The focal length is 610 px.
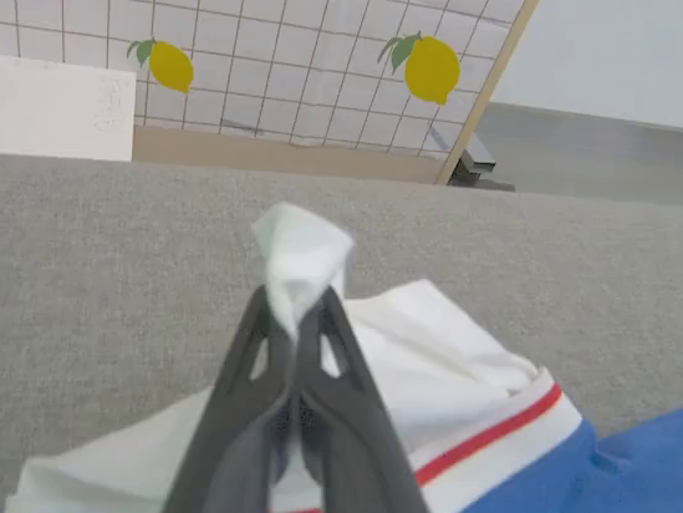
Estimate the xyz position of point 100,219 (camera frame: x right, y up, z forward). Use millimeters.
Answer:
(-95, 15, 228)

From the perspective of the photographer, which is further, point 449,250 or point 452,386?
point 449,250

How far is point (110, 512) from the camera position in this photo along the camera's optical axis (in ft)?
0.454

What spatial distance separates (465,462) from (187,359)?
0.089 m

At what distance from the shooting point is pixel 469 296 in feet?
0.830

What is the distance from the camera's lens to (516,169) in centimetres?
110.2

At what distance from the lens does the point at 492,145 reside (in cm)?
114.0

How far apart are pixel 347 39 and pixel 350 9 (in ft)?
0.120

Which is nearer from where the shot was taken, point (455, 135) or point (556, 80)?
point (455, 135)

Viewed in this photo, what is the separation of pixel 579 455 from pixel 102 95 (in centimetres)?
63.2

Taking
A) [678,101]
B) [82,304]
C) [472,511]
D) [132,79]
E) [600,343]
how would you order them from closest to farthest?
[472,511], [82,304], [600,343], [132,79], [678,101]

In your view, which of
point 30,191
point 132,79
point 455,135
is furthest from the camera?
point 455,135

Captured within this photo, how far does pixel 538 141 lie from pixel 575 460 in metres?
1.086

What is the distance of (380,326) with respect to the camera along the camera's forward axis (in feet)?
0.575

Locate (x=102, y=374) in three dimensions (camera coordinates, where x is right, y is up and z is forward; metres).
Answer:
(-0.072, -0.035, 0.174)

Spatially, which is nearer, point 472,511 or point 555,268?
point 472,511

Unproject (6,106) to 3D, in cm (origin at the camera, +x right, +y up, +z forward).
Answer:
(-35.4, 16.0, 60.3)

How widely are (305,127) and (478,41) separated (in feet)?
0.803

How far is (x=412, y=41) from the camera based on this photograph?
77.0 centimetres

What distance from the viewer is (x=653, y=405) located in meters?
0.234

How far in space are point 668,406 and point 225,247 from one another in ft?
0.580

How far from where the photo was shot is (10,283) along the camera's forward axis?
0.190 metres

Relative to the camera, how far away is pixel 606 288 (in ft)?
0.945
